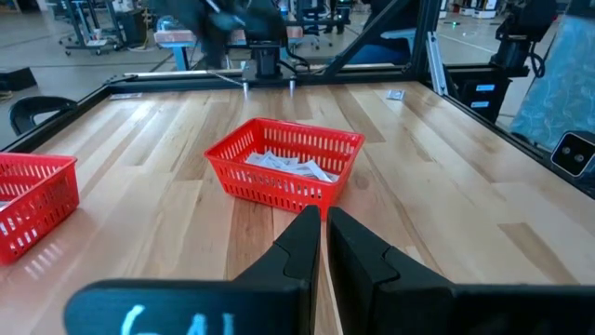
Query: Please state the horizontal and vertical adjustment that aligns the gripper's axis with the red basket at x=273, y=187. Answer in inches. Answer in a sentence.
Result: To center the red basket at x=273, y=187 on the tool axis, the gripper moves 1.5 inches left and 2.6 inches down.
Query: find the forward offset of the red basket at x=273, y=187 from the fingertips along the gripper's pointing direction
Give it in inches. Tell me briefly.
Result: About 7.3 inches, forward only.
